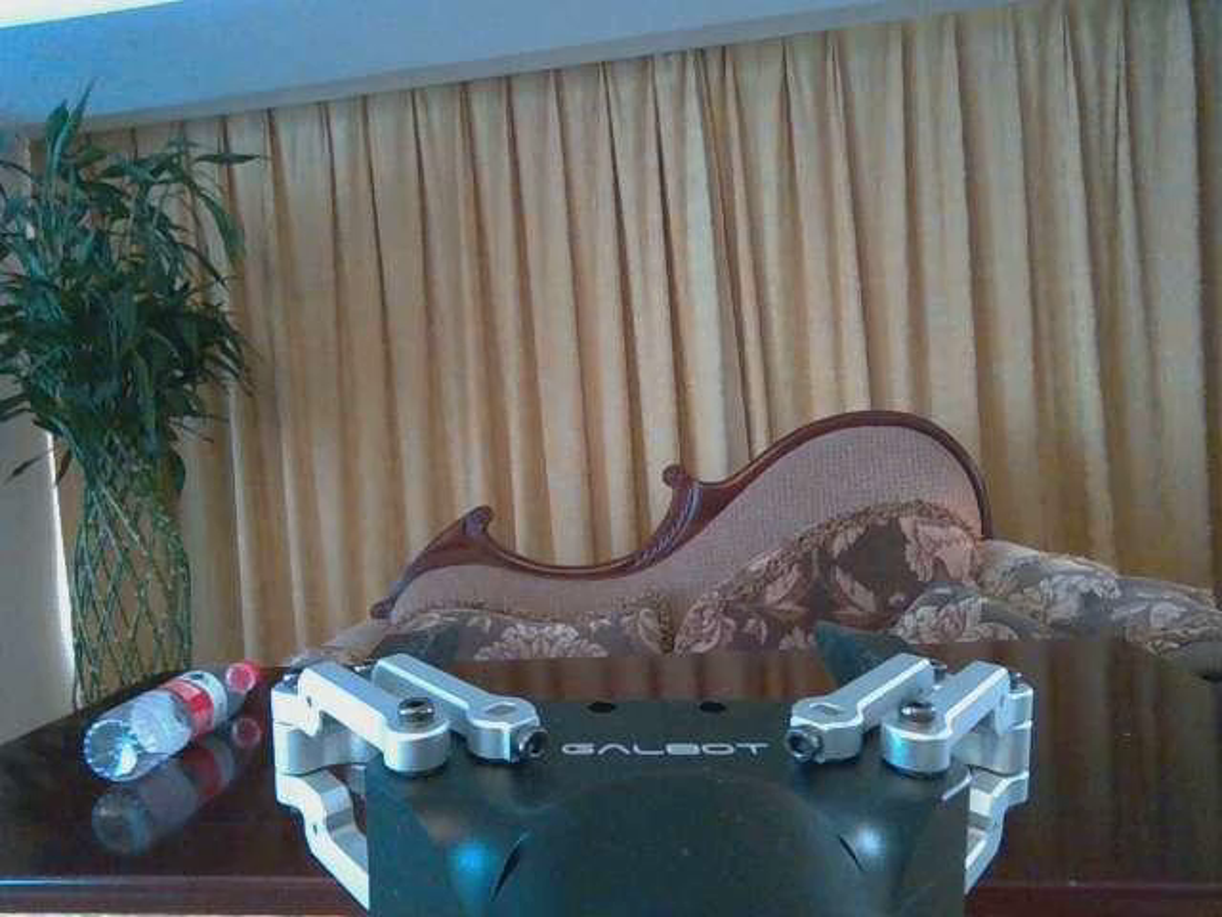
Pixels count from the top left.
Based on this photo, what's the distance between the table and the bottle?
79.8 cm

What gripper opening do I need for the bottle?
6.2 cm

